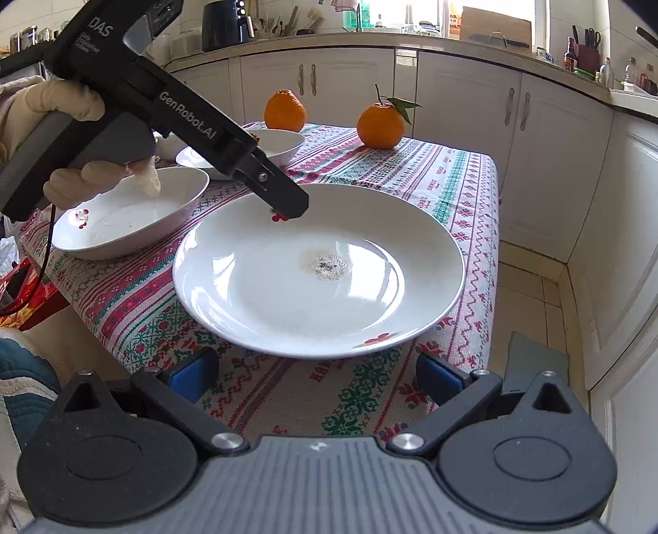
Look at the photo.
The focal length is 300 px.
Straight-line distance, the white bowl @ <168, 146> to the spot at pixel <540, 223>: 1238 millimeters.
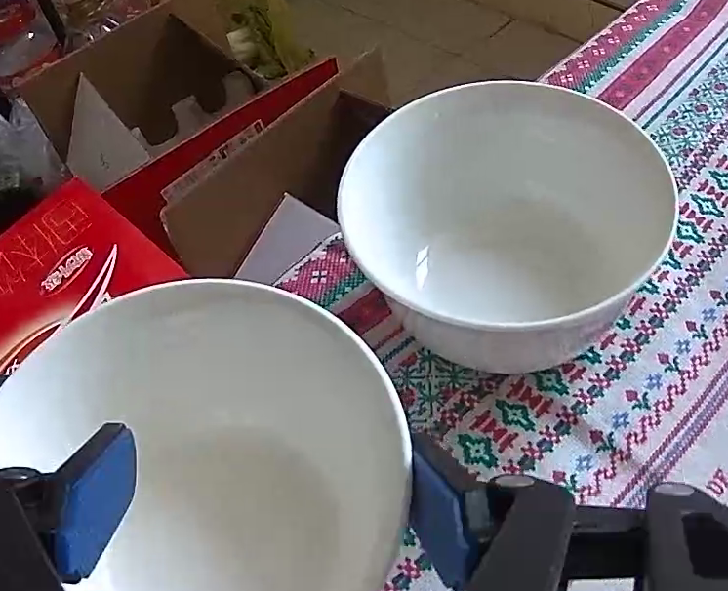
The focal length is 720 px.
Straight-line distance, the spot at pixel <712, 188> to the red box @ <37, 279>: 473 millimeters.
